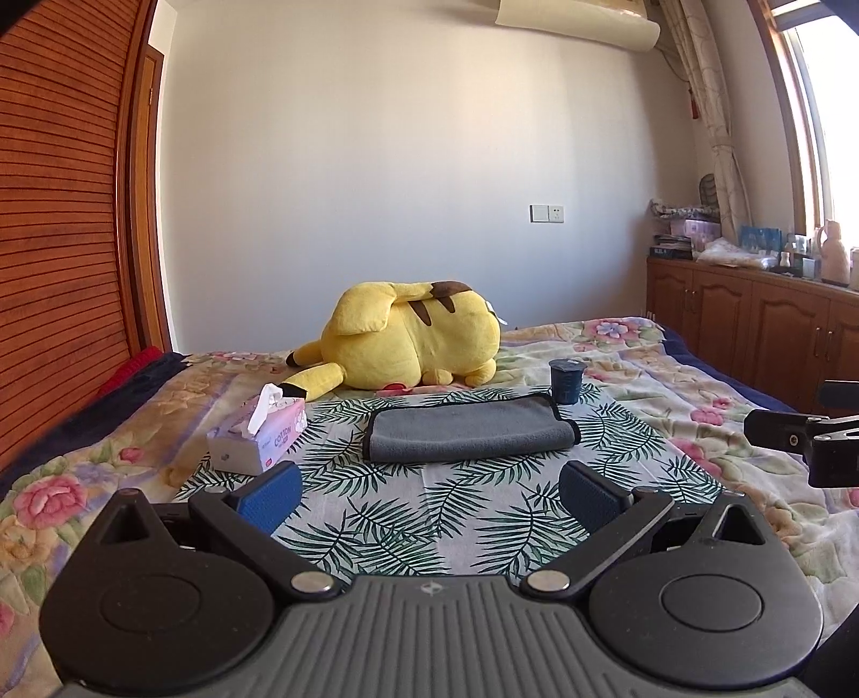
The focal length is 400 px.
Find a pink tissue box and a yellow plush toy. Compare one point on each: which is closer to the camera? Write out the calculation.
Pink tissue box: pixel (234, 451), depth ≈ 45.6 cm
Yellow plush toy: pixel (386, 333), depth ≈ 77.8 cm
Depths: 45.6 < 77.8
Answer: pink tissue box
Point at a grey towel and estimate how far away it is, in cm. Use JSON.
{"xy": [520, 425], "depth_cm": 55.8}
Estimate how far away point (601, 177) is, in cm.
166.6
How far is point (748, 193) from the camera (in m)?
1.290
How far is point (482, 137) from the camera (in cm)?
157.6
